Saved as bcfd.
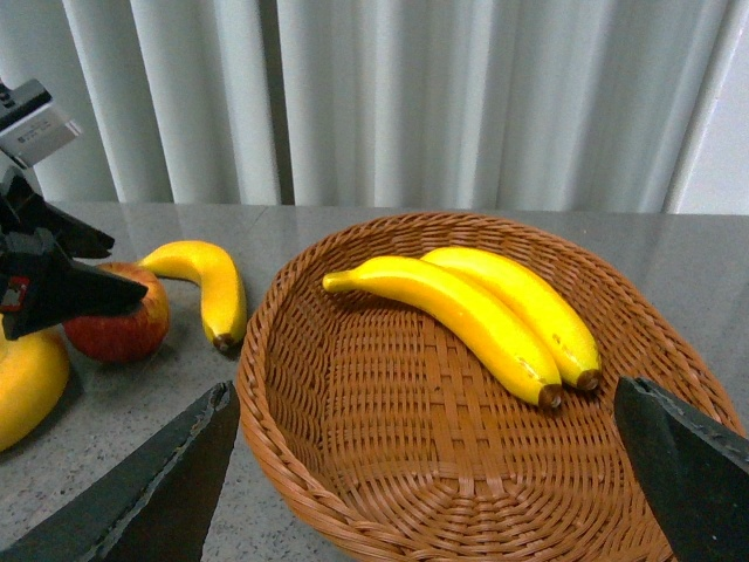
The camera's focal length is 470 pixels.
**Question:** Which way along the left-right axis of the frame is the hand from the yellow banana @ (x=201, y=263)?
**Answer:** right

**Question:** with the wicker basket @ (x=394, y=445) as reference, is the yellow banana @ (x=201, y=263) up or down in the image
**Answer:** up

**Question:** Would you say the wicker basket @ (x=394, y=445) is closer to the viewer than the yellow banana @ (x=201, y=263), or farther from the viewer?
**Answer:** closer

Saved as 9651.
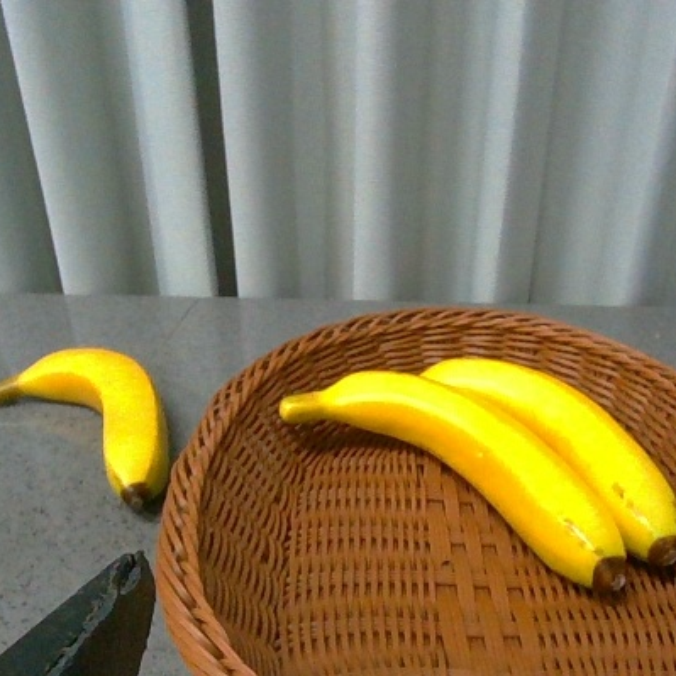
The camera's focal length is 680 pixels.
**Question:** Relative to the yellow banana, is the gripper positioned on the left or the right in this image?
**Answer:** left

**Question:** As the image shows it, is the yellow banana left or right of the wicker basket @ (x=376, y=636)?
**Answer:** right

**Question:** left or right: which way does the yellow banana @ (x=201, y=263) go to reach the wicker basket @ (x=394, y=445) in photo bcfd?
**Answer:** right

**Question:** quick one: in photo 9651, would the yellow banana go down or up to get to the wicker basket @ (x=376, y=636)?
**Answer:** down

